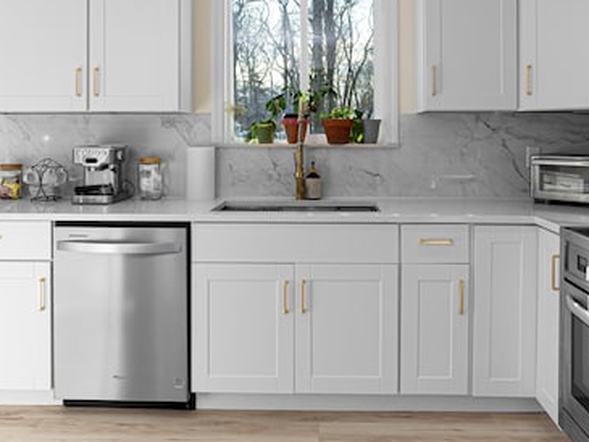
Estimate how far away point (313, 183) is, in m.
3.496
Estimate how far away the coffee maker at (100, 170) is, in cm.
332.8
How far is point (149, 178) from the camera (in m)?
3.445
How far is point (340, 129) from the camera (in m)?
3.512
